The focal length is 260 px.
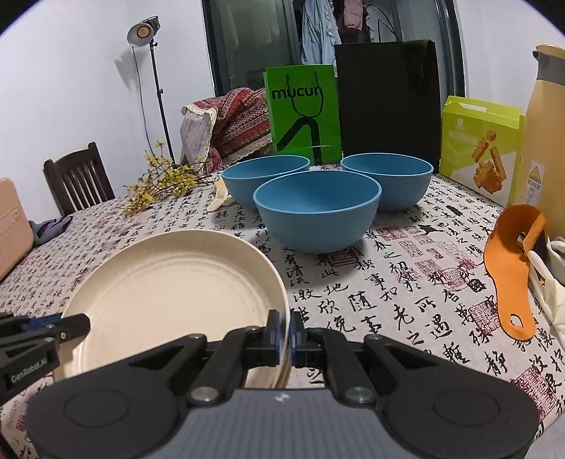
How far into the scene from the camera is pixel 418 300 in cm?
22.7

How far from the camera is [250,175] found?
1.596 feet

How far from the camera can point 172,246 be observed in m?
0.220

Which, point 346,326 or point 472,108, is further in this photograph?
point 472,108

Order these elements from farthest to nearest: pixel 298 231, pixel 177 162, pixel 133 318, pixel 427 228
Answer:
pixel 177 162
pixel 427 228
pixel 298 231
pixel 133 318

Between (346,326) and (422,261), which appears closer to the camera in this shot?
(346,326)

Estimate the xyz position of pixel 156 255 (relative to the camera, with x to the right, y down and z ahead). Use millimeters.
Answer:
(-115, 0, 220)

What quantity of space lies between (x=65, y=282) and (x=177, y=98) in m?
1.726

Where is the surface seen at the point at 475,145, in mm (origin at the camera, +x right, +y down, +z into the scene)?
(392, -224, 395)

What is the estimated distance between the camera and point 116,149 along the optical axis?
4.324ft

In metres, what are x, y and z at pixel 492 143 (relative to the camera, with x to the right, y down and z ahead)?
(0.401, -0.214, 0.349)

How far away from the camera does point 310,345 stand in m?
0.096

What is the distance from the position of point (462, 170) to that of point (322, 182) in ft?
1.179

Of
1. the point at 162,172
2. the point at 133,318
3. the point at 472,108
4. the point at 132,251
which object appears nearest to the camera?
the point at 133,318

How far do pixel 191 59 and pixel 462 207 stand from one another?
2006mm

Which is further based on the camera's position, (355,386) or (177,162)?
(177,162)

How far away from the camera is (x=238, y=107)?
1039mm

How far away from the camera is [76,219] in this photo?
2.108ft

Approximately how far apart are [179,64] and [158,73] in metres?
0.178

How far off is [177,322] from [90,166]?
1.302m

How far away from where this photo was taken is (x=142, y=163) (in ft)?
5.545

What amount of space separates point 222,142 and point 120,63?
1208mm

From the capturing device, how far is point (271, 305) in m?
0.173
